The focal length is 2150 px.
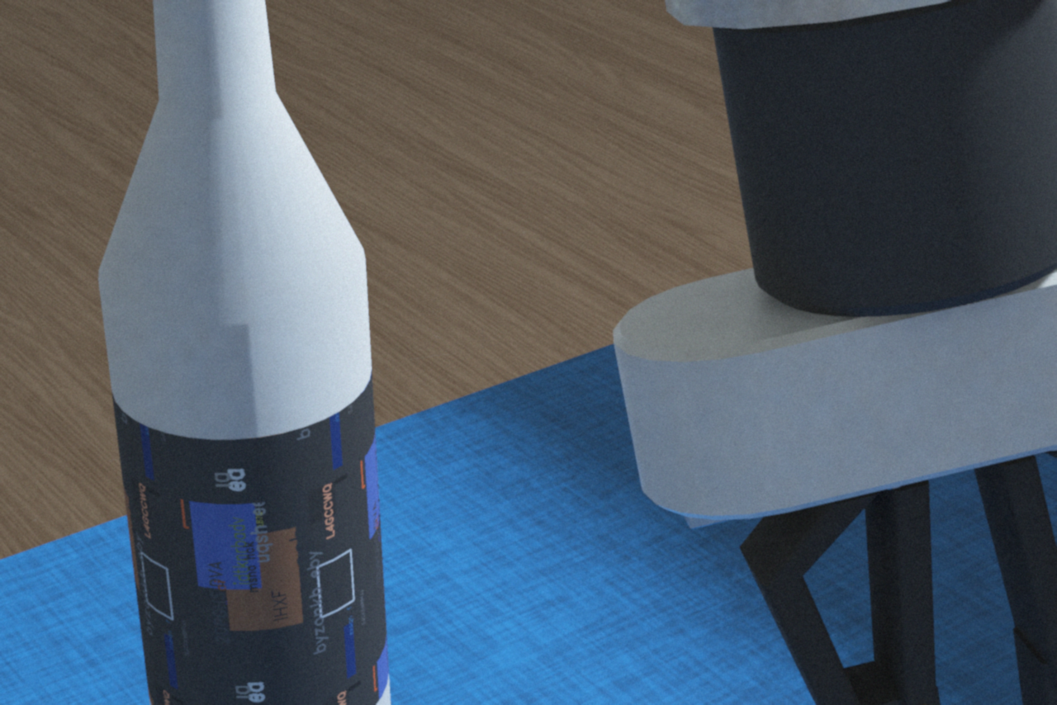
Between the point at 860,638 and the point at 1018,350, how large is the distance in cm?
35.7

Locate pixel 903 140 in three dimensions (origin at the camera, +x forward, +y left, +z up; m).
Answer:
(0.404, -0.070, 0.040)

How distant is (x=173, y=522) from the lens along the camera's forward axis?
61.9 centimetres

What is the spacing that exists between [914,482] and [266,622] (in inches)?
10.07

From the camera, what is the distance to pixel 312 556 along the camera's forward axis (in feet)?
2.055

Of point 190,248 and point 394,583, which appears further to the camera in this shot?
point 394,583

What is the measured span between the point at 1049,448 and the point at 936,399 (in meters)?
0.027

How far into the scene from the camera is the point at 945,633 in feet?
2.524

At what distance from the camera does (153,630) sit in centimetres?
64.9

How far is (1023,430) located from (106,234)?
2309 mm

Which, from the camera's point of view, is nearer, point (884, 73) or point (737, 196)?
point (884, 73)

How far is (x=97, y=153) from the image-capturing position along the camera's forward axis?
2.877 metres

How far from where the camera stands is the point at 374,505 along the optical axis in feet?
2.125

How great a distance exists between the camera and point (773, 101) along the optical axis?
1.357 ft

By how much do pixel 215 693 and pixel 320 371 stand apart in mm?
111

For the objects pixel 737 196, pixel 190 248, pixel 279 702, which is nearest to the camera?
pixel 190 248

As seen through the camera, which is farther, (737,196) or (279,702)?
(737,196)

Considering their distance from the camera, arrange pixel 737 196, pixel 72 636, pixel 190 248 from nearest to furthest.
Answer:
pixel 190 248 < pixel 72 636 < pixel 737 196

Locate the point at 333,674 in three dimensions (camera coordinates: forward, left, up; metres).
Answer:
(0.649, 0.059, -0.097)

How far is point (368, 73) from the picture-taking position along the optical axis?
3.127 metres

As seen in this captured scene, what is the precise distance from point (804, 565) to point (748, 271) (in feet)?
0.213

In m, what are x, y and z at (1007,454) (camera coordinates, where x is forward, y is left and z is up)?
(0.433, -0.096, -0.020)

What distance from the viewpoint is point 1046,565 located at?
45.6cm
